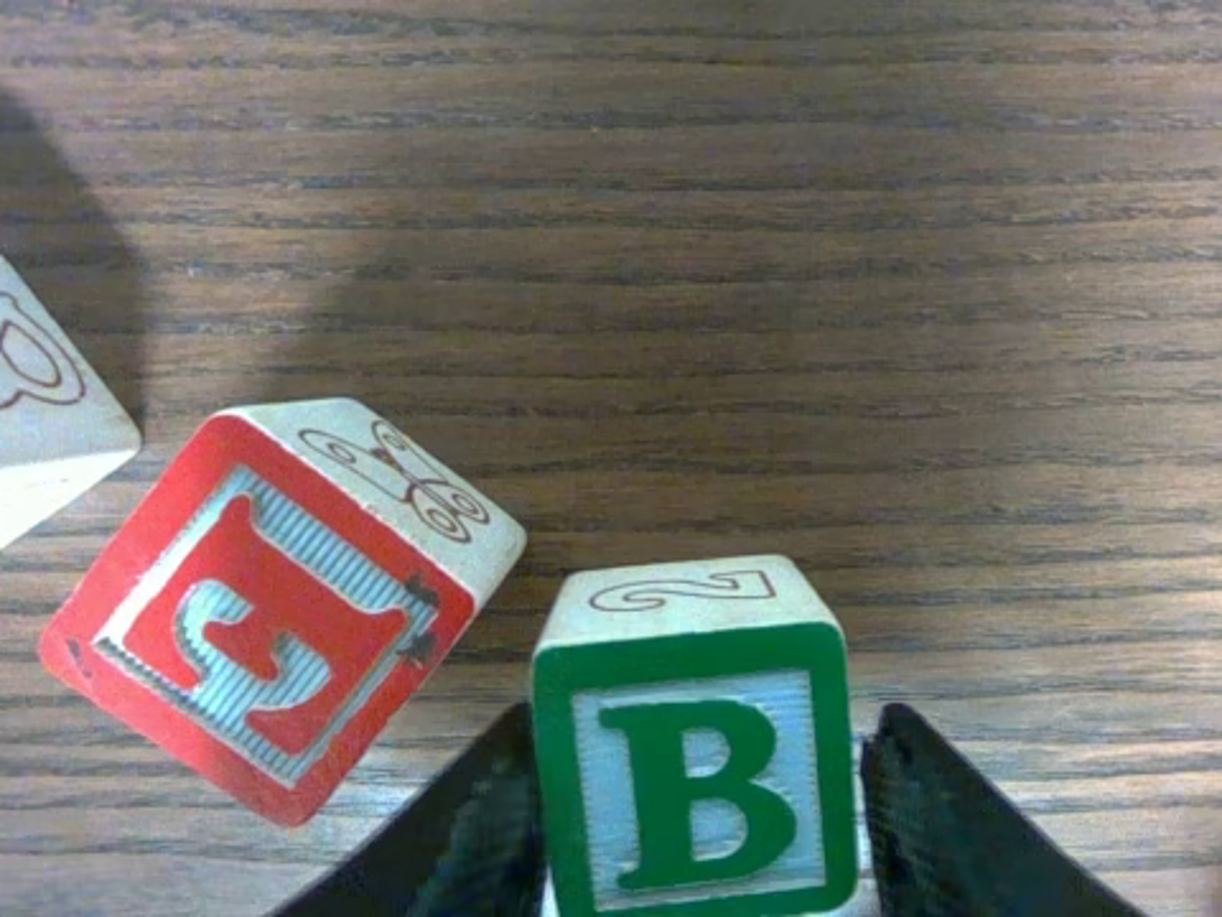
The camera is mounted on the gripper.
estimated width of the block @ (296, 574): 2.9 cm
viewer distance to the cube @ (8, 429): 8.1 cm
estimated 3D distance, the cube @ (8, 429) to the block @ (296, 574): 3.6 cm
